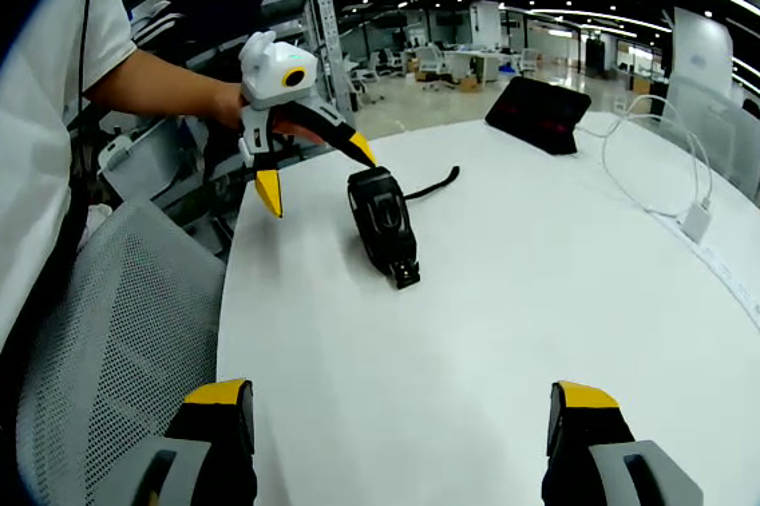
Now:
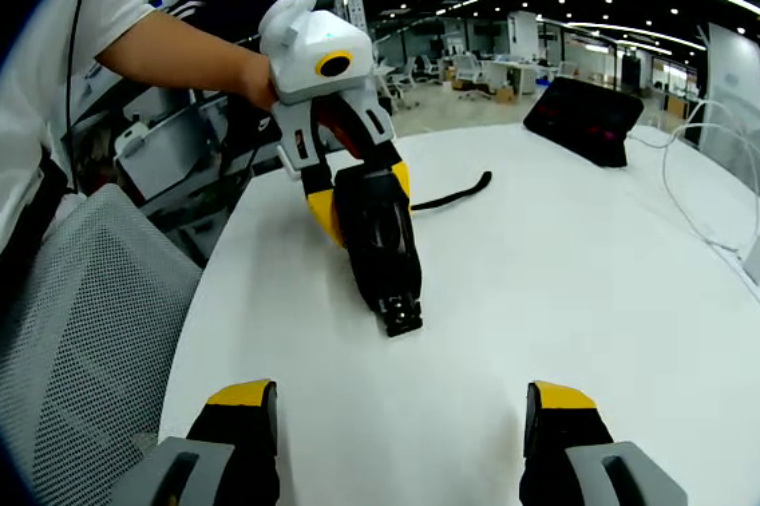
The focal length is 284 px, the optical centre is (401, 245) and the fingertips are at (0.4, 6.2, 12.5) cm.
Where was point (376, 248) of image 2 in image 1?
[387, 227]
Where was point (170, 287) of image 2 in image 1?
[201, 281]
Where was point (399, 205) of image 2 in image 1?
[399, 197]
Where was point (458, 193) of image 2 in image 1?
[432, 186]
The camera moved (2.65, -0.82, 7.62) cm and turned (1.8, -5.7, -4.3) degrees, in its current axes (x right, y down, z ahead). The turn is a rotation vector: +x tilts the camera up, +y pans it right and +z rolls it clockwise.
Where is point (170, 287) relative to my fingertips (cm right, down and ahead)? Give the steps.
In image 1: (201, 281)
Lens distortion: too large to triangulate
Depth ~ 21.9 cm
Right of the camera ~ -23.8 cm
Down from the camera ~ 4.3 cm
Offset = (right, down, depth) - fingertips = (-23.8, 4.3, 21.9) - (0.4, 6.2, 12.5) = (-24.2, -1.9, 9.4) cm
Would closing now pinch that exact spot? no
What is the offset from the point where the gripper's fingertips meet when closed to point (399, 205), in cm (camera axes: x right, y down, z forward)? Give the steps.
In image 1: (399, 197)
Lens distortion: small
Without the rotation = (399, 197) rotated by (-1.8, 5.7, 4.3) degrees = (431, 207)
Shift in x = 431 - 399 = 32 px
Pixels from centre = 431 - 401 = 30 px
Depth = (focal length * move right - pixels from centre * move ahead) / shift = (284 * 2.65 - 30 * 7.62) / 32 = (752.6 - 228.6) / 32 = 524 / 32 = 16.4 cm
Right of the camera = (x - centre x) * depth / focal length = (399 - 401) * 16.4 / 284 = -0.1 cm
Down from the camera = (y - centre y) * depth / focal length = (205 - 245) * 16.4 / 284 = -2.3 cm
Offset = (right, down, depth) - fingertips = (-0.1, -2.3, 16.4) - (0.4, 6.2, 12.5) = (-0.5, -8.5, 3.9) cm
Would closing now pinch that exact spot? no
